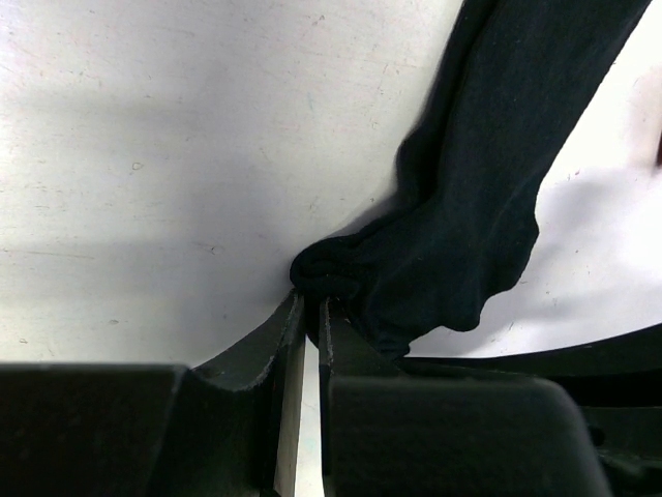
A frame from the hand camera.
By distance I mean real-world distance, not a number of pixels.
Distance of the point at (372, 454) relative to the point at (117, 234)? ~0.099 m
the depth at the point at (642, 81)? ~0.201 m
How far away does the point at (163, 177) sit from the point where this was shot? ~0.107 m
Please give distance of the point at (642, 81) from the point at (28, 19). ~0.251 m
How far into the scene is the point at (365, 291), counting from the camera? ~0.154 m
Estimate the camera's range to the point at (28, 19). ~0.080 m
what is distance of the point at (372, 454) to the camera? ~0.033 m
